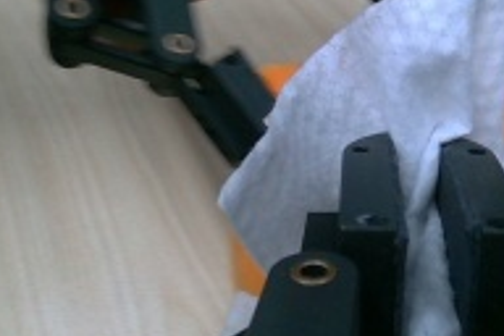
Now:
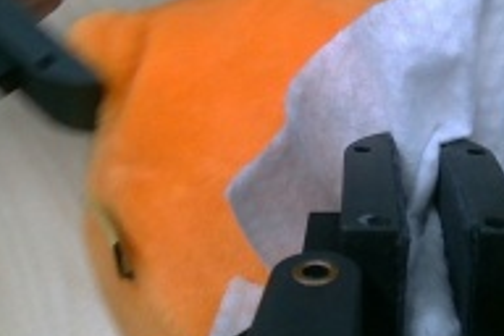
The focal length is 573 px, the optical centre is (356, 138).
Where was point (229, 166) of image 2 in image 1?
hidden
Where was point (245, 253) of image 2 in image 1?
out of view
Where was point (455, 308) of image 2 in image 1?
on the gripper
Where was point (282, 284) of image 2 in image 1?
on the gripper
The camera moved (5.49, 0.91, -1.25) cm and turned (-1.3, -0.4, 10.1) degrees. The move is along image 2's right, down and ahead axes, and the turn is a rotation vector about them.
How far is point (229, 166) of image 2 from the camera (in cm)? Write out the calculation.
In image 1: hidden, so can't triangulate
Depth ≈ 11.0 cm
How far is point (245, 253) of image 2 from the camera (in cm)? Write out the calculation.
In image 1: out of view, so can't triangulate
Depth ≈ 10.7 cm
